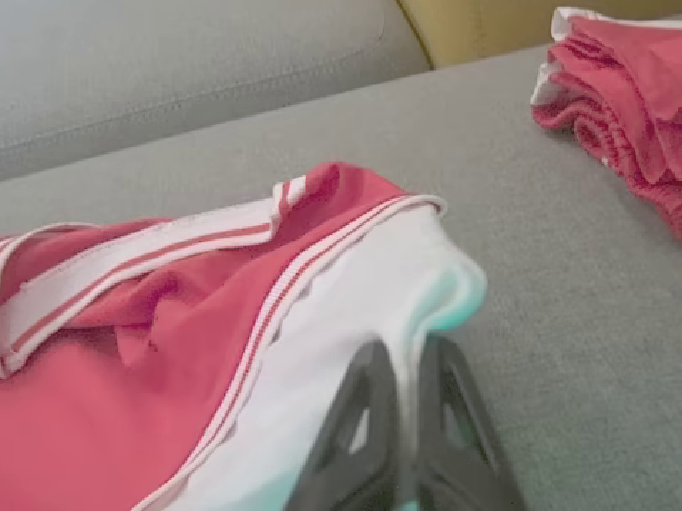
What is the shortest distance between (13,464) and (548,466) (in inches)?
7.13

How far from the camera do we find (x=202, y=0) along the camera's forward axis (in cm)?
75.8

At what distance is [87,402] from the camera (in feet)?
0.84

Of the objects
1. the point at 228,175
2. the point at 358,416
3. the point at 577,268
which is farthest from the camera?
the point at 228,175

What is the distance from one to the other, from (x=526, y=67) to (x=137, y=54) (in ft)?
1.33

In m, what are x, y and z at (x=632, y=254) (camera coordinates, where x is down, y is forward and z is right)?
(-0.001, 0.270, 0.115)

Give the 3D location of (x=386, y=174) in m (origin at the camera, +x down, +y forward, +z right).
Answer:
(-0.040, 0.356, 0.023)

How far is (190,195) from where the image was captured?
0.39 meters

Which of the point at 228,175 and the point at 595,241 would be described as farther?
the point at 228,175

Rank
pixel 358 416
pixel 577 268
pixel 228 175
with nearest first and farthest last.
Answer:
pixel 358 416 → pixel 577 268 → pixel 228 175

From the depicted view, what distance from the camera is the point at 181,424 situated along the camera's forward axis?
0.729ft

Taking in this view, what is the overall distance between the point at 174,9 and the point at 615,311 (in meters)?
0.63

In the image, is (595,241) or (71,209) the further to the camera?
(71,209)

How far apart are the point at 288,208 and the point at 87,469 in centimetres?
10.8

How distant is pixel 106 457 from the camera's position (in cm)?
23.0

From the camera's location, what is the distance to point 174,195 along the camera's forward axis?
39.1cm

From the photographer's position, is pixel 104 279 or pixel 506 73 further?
pixel 506 73

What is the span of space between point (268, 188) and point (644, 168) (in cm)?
18.5

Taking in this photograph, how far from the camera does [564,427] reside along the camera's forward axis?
217 mm

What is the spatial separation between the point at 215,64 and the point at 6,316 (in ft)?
1.37

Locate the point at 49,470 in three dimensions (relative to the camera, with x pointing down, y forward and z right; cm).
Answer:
(7.2, 23.7, -9.7)

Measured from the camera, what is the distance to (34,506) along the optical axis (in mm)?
225

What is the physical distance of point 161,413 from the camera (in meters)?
0.23
